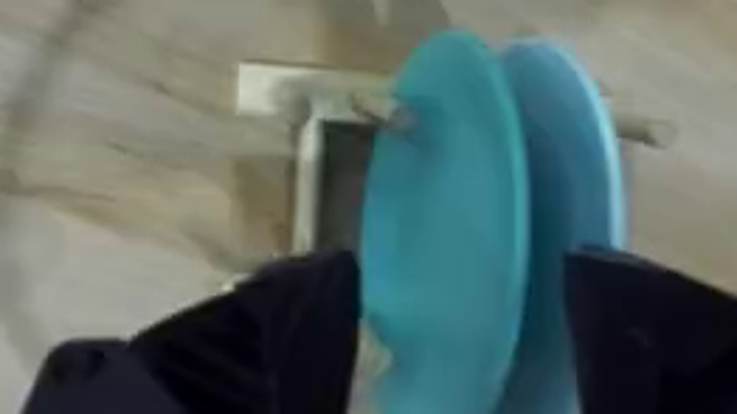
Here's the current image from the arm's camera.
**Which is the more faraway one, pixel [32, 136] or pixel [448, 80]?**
Pixel [32, 136], it's more distant.

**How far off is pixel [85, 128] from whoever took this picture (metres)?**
Maybe 0.322 m.

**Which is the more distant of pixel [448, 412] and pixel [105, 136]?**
The more distant is pixel [105, 136].

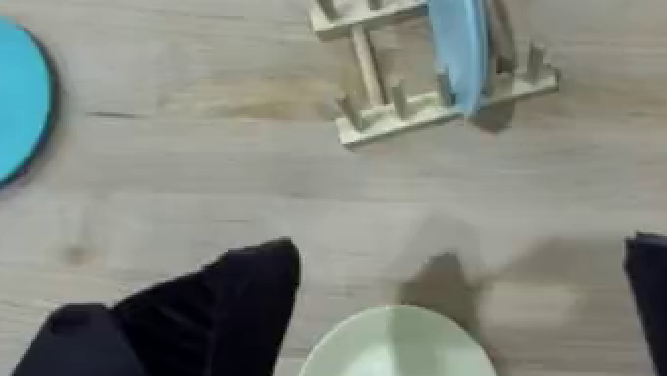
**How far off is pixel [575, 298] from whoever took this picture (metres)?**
Maybe 0.383 m.

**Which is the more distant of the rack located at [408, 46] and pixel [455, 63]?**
The more distant is the rack located at [408, 46].

